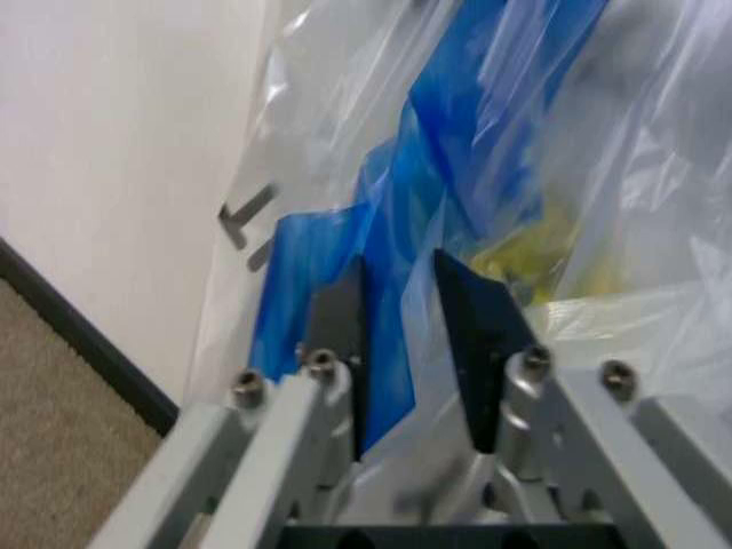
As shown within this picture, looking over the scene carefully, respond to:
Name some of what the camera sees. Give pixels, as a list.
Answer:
- bag (515, 137)

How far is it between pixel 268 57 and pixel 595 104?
241 mm

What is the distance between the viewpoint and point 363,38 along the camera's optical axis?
26.6 centimetres

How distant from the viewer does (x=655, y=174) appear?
0.611 ft

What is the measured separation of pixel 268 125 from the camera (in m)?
0.323

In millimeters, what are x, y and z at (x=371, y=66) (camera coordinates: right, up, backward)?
(7, 112, -261)

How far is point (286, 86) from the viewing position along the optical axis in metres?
0.306

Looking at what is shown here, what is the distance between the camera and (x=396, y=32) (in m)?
0.249

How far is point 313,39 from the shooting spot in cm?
28.8

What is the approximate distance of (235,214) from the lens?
0.377 m

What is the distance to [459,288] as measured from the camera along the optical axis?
4.52 inches

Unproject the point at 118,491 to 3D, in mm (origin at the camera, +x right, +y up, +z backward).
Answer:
(-304, -199, -465)

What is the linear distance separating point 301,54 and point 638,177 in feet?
0.776
